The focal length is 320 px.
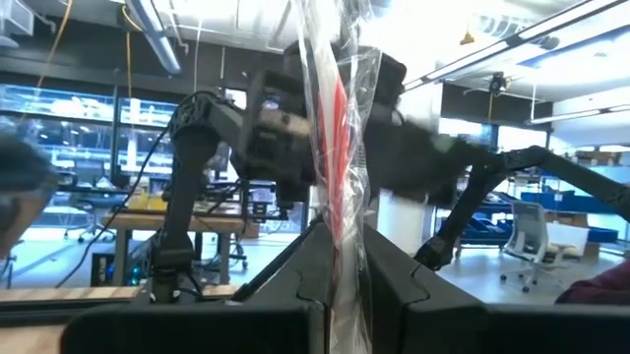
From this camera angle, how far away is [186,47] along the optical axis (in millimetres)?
4233

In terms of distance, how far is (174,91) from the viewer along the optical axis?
420.4 centimetres

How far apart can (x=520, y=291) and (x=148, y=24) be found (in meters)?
4.587

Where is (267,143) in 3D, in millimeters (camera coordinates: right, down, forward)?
(-30, -22, 192)

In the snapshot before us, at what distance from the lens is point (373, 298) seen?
0.075 meters

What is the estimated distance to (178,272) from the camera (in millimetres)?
645

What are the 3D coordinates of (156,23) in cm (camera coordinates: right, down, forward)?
(-152.2, -148.6, 298.3)

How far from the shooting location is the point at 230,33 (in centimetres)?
420.4

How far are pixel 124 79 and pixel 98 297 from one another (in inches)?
164.91

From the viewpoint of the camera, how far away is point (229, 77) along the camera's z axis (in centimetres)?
445.9

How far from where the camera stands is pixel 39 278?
2.767 m

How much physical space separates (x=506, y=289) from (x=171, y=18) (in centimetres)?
494.1

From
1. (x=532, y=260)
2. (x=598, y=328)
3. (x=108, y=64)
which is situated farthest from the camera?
(x=108, y=64)

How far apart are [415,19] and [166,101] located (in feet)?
10.505

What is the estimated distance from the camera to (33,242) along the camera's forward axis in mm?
3724

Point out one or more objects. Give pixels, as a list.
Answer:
- clear packet (335, 138)

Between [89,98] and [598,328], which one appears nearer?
[598,328]

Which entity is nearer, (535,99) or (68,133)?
(68,133)
